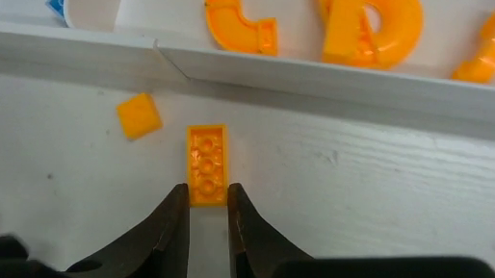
Planning a pinch grasp: is the small square orange brick at [140, 115] narrower than the 30 mm finger gap? True or false? Answer: True
is the bright orange brick at [207, 164] thinner than 31 mm across
True or false? Answer: True
If you measured the bright orange brick at [207, 164] with a tape, what would you get along its longest side? Report lengths in millimeters. Digits only. Answer: 33
What's the camera's distance to the small square orange brick at [140, 115]? Report lengths in millimeters. Digits only. Answer: 172
